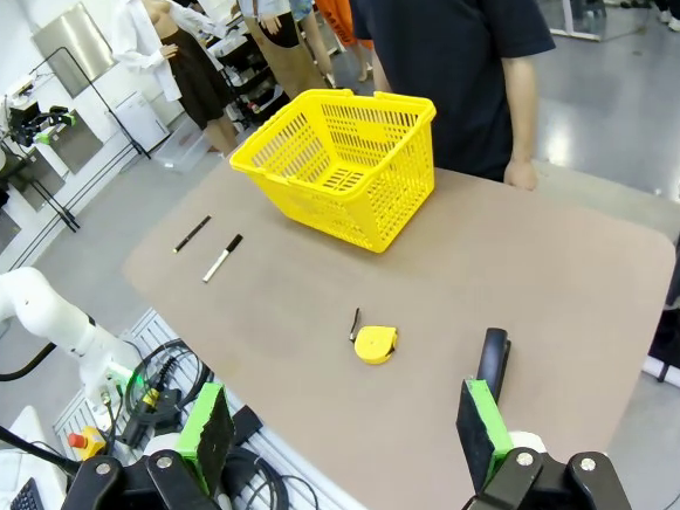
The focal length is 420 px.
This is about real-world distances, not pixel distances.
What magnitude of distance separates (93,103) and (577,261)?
177.97 inches

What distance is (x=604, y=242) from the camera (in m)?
0.603

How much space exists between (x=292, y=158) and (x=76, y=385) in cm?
234.2

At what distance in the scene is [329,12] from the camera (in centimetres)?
279.0

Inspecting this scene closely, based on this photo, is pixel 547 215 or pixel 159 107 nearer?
pixel 547 215

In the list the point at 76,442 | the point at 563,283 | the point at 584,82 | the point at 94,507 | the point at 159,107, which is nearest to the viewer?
the point at 94,507

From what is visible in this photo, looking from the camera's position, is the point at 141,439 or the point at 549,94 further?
the point at 549,94

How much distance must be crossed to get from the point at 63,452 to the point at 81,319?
424 mm

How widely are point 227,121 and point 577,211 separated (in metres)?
2.376

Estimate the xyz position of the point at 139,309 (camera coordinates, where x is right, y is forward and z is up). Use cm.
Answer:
(-124.2, 242.8, -33.7)

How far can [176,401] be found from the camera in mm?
898

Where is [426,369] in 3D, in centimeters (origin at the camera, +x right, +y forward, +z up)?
(12.7, 59.7, -16.6)

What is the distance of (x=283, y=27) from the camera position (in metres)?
1.966

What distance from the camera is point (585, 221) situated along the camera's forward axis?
0.641 m

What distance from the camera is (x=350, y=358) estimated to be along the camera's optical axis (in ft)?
2.155

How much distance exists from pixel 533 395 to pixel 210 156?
335.6 centimetres

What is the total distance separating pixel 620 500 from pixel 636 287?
1.969ft

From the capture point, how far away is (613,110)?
6.699 ft

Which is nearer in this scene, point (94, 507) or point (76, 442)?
point (94, 507)

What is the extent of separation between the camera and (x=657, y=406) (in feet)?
3.572

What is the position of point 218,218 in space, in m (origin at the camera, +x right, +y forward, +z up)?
(-0.312, 1.059, 0.095)

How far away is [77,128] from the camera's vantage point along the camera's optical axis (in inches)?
143.90

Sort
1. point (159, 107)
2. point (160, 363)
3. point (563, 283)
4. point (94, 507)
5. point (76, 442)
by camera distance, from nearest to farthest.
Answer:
1. point (94, 507)
2. point (563, 283)
3. point (76, 442)
4. point (160, 363)
5. point (159, 107)
